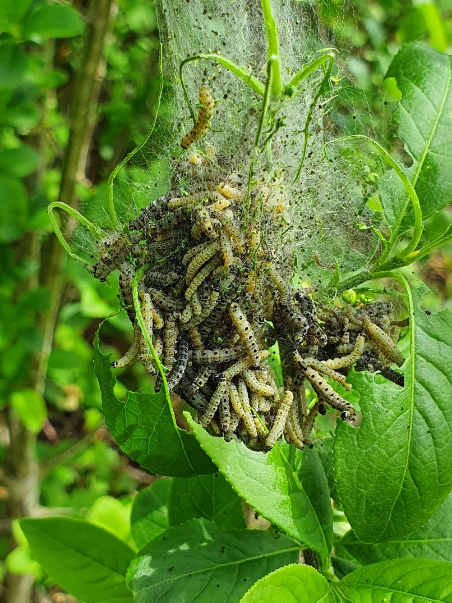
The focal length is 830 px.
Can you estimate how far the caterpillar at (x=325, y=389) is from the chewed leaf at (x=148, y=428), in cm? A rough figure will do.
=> Approx. 4 cm
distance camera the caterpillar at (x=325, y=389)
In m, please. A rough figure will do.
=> Approx. 0.20 m
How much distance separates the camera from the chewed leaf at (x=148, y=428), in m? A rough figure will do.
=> Approx. 0.19 m
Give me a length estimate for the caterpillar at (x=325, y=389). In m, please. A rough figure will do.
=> Approx. 0.02 m
